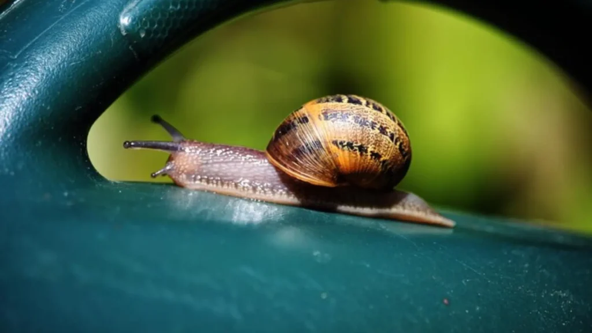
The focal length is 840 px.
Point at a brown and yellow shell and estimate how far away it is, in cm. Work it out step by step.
Location: (343, 143)
Endpoints: (270, 140), (410, 148)
Size in the image = √((410 - 270)² + (148 - 140)²) = 140 px
Real size ≈ 2.8 cm
Depth = focal length × real size / size in the image = 840 × 2.8 / 140 = 16.8 cm
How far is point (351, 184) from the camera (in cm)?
17.4
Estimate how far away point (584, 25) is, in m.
0.153
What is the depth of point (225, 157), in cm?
16.8
